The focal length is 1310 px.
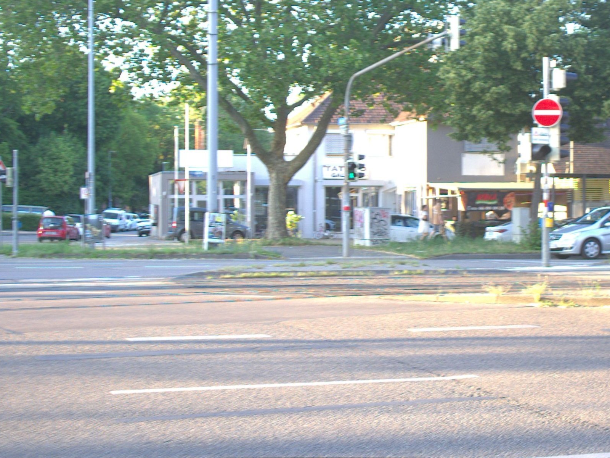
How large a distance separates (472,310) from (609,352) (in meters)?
3.26

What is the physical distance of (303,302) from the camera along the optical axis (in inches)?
588

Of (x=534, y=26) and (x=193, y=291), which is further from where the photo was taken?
(x=534, y=26)

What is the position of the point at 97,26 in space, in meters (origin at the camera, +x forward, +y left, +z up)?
(50.58, 8.04, 7.77)

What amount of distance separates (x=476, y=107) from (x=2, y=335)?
30.9 meters

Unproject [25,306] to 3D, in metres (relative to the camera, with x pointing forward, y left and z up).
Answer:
(14.01, 2.99, -0.83)

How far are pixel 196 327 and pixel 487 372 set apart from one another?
3.44m

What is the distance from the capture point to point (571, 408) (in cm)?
836

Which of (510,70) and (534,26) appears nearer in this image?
(534,26)

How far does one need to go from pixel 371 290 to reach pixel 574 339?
187 inches

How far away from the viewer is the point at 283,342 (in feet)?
37.3

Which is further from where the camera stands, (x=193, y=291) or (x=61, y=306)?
(x=193, y=291)

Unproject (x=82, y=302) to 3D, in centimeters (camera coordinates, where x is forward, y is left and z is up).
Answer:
(1433, 244, -80)

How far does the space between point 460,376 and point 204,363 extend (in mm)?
1946

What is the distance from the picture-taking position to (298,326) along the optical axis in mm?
12627

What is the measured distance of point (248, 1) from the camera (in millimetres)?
47124

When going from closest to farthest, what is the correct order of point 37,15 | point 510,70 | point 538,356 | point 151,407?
point 151,407
point 538,356
point 510,70
point 37,15

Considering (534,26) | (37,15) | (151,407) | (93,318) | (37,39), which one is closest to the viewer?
(151,407)

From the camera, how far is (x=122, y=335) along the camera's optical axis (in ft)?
38.6

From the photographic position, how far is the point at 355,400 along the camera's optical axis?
8.49 metres

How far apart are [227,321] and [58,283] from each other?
528 cm

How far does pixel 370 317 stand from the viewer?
530 inches

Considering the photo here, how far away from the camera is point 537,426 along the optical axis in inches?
306
